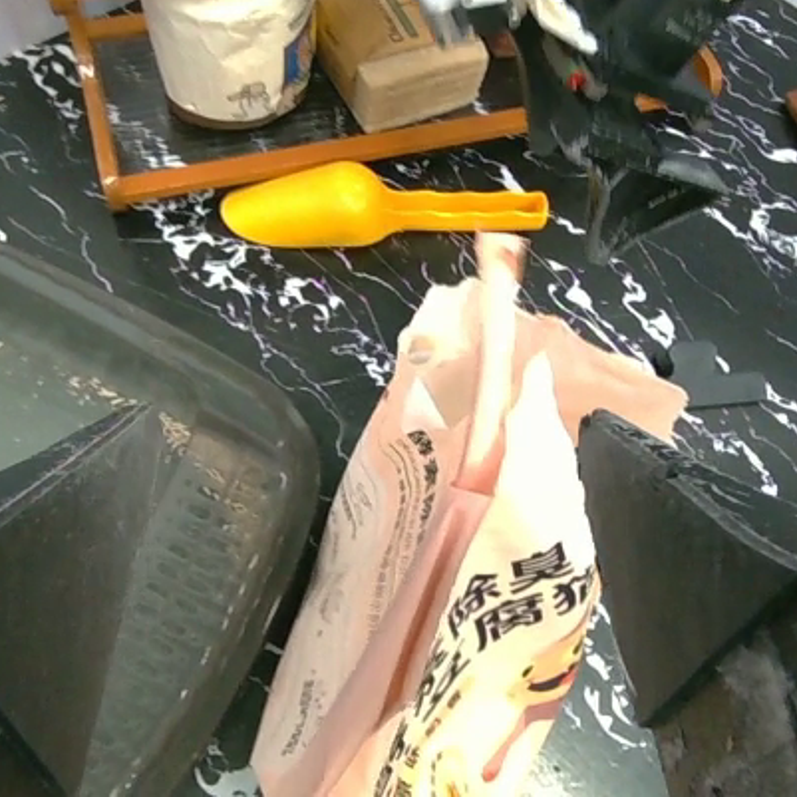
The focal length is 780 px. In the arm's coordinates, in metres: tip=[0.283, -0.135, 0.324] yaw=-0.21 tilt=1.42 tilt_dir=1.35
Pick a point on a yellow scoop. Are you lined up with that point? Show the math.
Yellow scoop: pixel (334, 205)
Spot straight below the gripper: (325, 668)
Offset right in the picture ~ -0.007 m
Offset up in the picture ~ 0.287 m
Picture right, in the arm's axes = (cos(yaw), sin(yaw)) = (cos(-0.21), sin(-0.21)) = (0.978, -0.208)
Picture up, in the arm's axes = (-sin(yaw), cos(yaw)) = (0.208, 0.978)
Move = offset right * picture right + offset up * picture up = -0.007 * (0.978, -0.208) + 0.287 * (0.208, 0.978) = (0.053, 0.282) m
Target = tip + move = (0.283, -0.135) + (0.053, 0.282) = (0.336, 0.147) m
Length of the move = sqrt(0.053**2 + 0.282**2) = 0.287 m
Lined up (within 0.02 m)? 0.287 >= 0.02, so no
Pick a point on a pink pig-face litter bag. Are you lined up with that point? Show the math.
Pink pig-face litter bag: pixel (479, 682)
Spot straight below the gripper: (325, 668)
Offset right in the picture ~ 0.055 m
Offset up in the picture ~ -0.023 m
Picture right, in the arm's axes = (cos(yaw), sin(yaw)) = (cos(-0.21), sin(-0.21)) = (0.978, -0.208)
Picture up, in the arm's axes = (-sin(yaw), cos(yaw)) = (0.208, 0.978)
Move = offset right * picture right + offset up * picture up = 0.055 * (0.978, -0.208) + (-0.023) * (0.208, 0.978) = (0.049, -0.034) m
Target = tip + move = (0.283, -0.135) + (0.049, -0.034) = (0.332, -0.169) m
Length of the move = sqrt(0.049**2 + (-0.034)**2) = 0.060 m
Lined up (within 0.02 m)? 0.060 >= 0.02, so no
